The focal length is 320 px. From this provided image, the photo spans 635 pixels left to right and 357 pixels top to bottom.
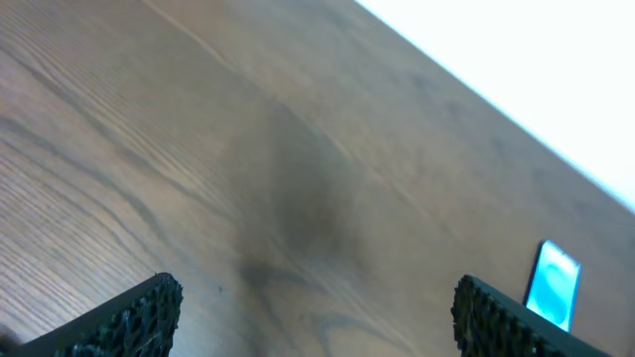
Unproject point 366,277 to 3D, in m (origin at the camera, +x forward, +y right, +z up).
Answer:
(0.406, 0.059, -0.124)

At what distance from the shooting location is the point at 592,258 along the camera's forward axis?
55.9 cm

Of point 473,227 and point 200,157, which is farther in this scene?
point 473,227

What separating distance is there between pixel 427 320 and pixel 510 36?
0.506 metres

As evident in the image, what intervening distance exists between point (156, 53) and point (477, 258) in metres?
0.549

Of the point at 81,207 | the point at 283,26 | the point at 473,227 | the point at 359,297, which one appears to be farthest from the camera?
the point at 283,26

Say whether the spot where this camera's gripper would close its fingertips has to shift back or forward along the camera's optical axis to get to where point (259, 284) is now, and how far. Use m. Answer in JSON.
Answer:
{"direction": "forward", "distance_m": 0.265}

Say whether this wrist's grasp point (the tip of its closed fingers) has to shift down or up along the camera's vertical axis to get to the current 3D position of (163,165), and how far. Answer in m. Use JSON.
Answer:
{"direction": "up", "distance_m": 0.050}

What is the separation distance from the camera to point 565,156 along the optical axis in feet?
2.179

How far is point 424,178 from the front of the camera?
1.668ft

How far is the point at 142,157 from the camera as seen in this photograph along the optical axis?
0.378 metres

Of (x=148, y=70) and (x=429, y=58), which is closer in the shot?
(x=148, y=70)

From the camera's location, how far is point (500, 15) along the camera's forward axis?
21.84 inches

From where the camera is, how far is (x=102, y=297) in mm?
308

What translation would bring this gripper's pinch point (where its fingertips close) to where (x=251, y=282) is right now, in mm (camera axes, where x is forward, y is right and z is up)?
(263, -75, -81)

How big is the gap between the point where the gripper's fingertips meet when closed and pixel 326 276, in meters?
0.306

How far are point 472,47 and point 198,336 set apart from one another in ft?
2.139

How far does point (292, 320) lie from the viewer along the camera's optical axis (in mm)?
355

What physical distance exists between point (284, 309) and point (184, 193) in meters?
0.176

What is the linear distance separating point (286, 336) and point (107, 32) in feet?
1.501

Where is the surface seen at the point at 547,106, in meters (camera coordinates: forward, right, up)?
(0.617, 0.440, 0.140)

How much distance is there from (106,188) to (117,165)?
0.030m

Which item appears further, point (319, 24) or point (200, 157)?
point (319, 24)

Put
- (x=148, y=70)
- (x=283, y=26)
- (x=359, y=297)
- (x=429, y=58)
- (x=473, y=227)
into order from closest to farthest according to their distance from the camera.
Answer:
(x=359, y=297) → (x=148, y=70) → (x=473, y=227) → (x=283, y=26) → (x=429, y=58)

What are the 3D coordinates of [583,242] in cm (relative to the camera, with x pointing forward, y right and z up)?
(57.0, 47.2, -11.4)

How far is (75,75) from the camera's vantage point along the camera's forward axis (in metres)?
0.394

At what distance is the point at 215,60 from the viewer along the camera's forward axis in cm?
47.4
